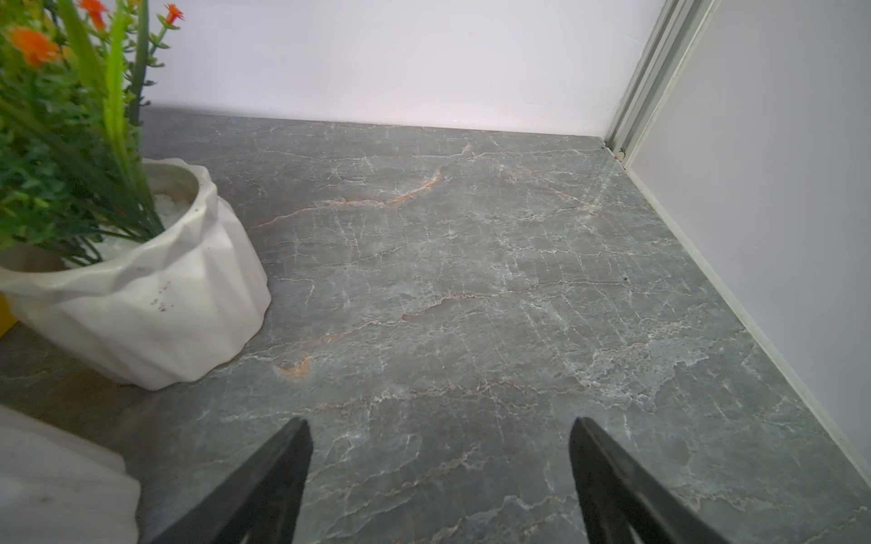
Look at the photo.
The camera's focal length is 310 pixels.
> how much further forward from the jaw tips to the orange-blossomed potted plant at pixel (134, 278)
45 mm.
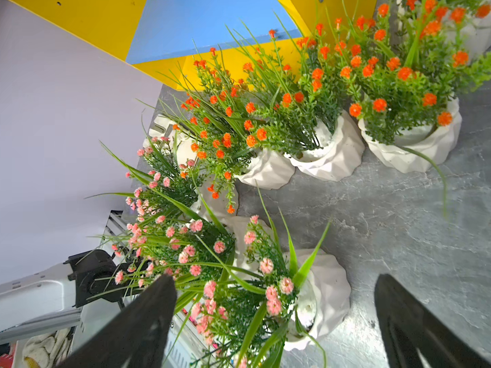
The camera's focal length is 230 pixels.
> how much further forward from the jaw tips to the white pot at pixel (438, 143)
126 mm.
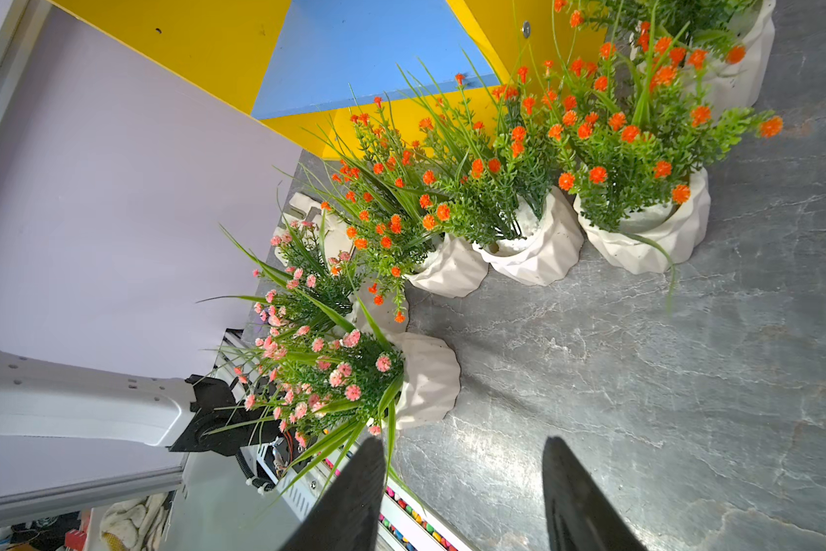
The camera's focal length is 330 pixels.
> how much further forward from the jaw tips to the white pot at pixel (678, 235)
149 mm.
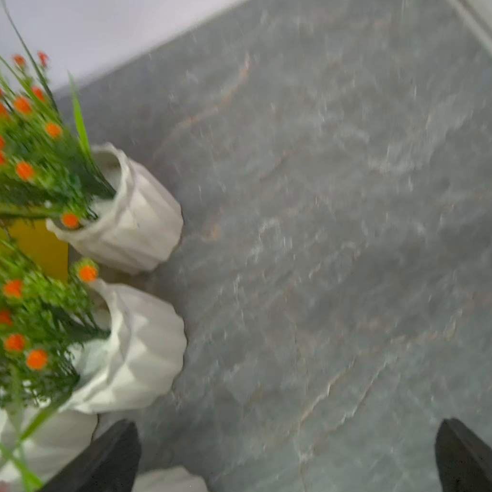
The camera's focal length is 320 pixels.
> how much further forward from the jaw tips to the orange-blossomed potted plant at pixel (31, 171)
116 mm.
